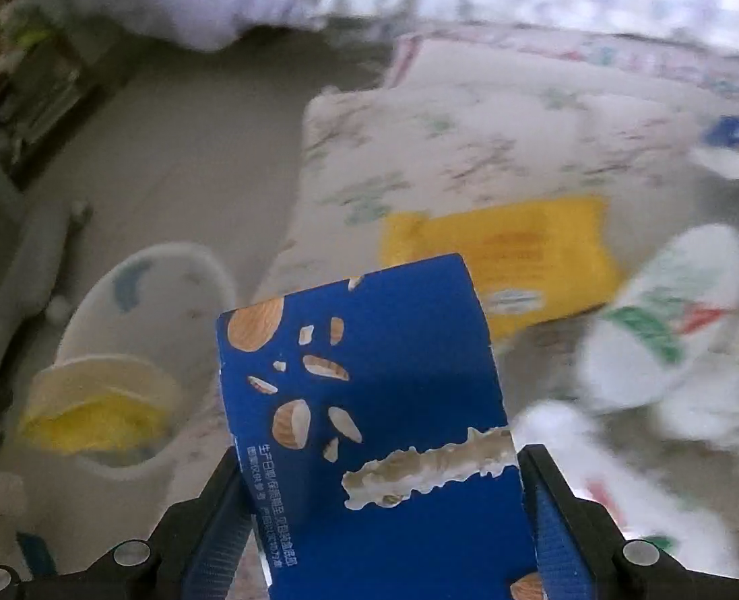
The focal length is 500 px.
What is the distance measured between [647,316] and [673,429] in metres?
0.050

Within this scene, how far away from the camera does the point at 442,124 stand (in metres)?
0.321

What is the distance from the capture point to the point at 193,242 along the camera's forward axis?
2.800 ft

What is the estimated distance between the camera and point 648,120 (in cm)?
26.7

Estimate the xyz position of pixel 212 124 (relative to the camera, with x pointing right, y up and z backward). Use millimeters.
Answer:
(-351, 391, -1040)

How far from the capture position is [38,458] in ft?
2.446

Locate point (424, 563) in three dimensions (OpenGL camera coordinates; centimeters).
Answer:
(0.9, -4.6, -8.0)

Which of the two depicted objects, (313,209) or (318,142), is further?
(318,142)

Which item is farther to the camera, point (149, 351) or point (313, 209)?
point (149, 351)

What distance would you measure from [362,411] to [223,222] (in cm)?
81.5

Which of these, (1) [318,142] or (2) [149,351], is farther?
(2) [149,351]

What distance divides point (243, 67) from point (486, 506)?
4.159ft

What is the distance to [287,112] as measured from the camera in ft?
3.128

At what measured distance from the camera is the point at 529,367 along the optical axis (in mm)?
226

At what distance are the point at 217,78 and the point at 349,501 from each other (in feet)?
4.222

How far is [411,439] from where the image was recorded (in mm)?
87

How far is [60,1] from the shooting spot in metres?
1.189

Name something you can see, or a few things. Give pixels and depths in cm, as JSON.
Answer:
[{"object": "bin", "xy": [135, 277], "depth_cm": 39.3}, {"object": "yellow packet", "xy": [508, 250], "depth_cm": 21.7}, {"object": "blue biscuit box", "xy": [380, 460], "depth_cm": 8.6}, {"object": "floral-covered table", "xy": [453, 136], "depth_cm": 31.2}]
